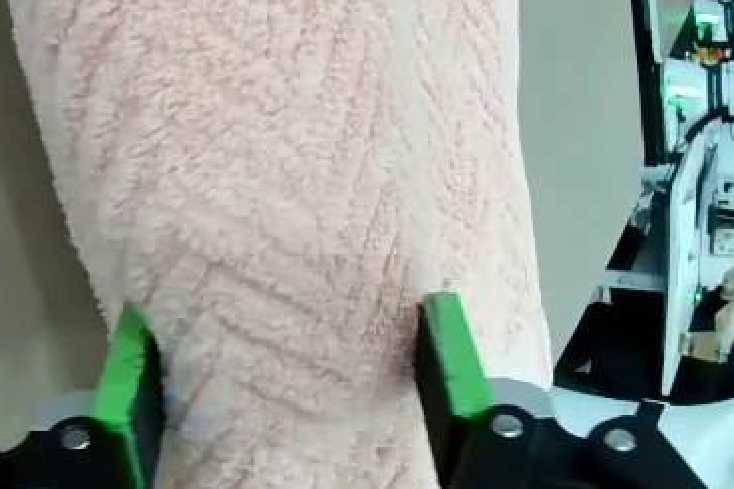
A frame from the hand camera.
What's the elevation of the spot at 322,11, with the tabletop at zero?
6.3 centimeters.

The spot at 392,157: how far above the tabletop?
7.0 centimeters.

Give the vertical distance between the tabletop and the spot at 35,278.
0.0 centimeters.

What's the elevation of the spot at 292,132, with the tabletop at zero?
6.0 centimeters.

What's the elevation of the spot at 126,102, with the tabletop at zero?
4.2 centimeters.

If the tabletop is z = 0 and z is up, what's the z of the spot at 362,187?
6.7 centimeters.

